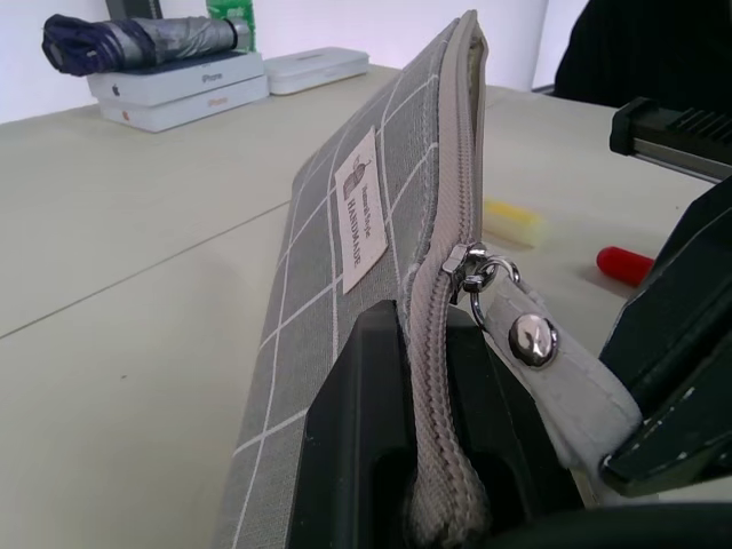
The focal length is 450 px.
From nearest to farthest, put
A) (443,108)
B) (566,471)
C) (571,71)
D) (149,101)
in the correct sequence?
(566,471) → (443,108) → (149,101) → (571,71)

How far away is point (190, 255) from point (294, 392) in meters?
0.18

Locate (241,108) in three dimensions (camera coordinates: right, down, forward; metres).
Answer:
(-0.153, -0.208, 0.554)

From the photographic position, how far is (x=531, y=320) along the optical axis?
72mm

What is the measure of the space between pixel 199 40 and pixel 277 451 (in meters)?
0.54

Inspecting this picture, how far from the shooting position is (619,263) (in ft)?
0.85

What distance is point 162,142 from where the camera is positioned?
0.46 m

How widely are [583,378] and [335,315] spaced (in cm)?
7.8

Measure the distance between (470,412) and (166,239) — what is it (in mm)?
284

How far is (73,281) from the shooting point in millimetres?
262

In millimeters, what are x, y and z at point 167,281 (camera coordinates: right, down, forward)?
(-116, 3, 262)

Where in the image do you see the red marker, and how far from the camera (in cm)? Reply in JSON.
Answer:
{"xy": [623, 267], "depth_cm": 25.7}

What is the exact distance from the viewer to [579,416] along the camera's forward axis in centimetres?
6.7

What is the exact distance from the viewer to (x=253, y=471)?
0.439ft

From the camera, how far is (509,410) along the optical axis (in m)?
0.06

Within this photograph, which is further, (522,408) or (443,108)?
(443,108)

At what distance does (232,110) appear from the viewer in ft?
1.79

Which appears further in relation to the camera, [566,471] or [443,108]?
[443,108]
